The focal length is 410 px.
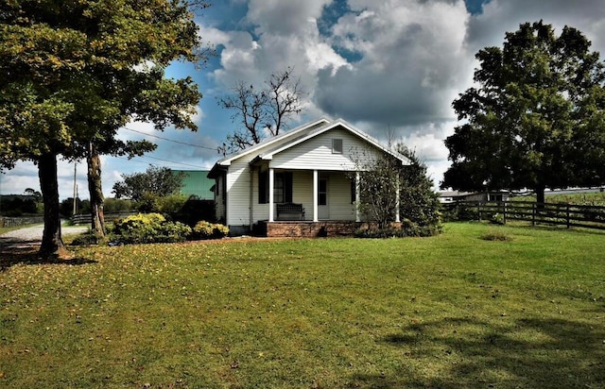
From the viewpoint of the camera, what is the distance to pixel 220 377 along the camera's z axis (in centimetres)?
439

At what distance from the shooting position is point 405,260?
1127 centimetres

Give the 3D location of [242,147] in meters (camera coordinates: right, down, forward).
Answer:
(-5.70, -4.45, 38.97)

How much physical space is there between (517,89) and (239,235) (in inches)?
866

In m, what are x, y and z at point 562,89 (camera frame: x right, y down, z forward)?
(18.94, -7.66, 29.83)

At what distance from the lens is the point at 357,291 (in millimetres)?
7980

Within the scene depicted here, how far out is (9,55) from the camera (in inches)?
368

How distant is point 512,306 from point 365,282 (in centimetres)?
285

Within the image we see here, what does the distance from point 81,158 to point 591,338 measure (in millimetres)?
20578

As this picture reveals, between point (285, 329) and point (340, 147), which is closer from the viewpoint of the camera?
point (285, 329)

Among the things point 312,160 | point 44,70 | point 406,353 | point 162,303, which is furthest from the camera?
point 312,160

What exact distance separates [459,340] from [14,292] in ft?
28.8

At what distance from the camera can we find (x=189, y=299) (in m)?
7.57

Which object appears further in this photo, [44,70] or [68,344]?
[44,70]

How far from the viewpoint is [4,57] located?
367 inches

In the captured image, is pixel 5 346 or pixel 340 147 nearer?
pixel 5 346

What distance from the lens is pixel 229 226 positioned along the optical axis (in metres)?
20.1

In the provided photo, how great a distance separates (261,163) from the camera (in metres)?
19.8

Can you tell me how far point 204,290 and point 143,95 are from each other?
24.3 ft

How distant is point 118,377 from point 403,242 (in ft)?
40.7

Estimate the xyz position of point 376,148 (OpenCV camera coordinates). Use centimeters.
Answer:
(376, -232, 2077)

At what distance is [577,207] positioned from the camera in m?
20.0

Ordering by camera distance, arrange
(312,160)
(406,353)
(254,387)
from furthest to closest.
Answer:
(312,160) → (406,353) → (254,387)
